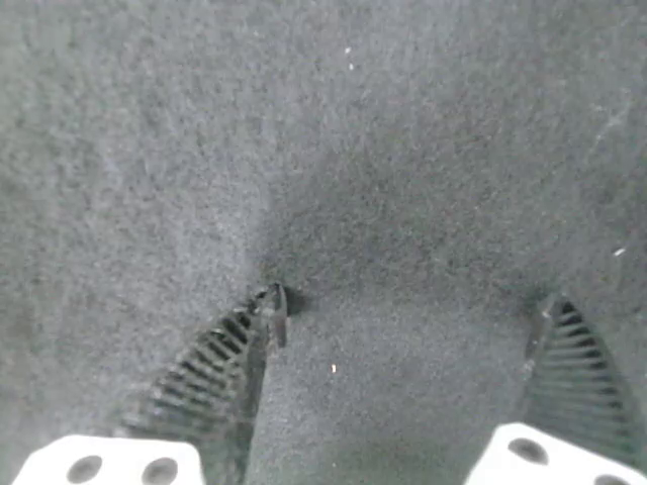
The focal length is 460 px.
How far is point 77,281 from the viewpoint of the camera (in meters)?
0.117

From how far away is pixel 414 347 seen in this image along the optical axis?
128mm

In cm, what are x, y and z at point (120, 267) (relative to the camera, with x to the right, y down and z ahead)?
(-5.0, 0.8, 11.6)

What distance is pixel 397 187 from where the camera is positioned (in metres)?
0.110

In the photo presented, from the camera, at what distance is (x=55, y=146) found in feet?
0.343

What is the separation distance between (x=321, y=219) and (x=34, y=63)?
71 millimetres

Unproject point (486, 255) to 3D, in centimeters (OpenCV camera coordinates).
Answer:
(4.3, 0.5, 11.7)

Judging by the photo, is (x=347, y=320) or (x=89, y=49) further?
(x=347, y=320)

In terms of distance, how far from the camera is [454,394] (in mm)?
134

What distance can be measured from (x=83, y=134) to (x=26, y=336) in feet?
0.194

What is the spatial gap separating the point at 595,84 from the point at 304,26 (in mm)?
65

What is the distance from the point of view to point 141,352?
4.96 inches

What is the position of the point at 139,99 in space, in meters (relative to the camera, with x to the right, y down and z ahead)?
(-0.039, -0.030, 0.101)

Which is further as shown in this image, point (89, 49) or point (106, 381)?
point (106, 381)

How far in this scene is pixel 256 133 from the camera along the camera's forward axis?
0.342 ft

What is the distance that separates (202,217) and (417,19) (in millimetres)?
65

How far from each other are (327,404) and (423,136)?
81 mm

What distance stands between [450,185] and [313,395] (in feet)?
0.232

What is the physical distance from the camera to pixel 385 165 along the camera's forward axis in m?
0.108

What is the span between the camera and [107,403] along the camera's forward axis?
13.2 cm
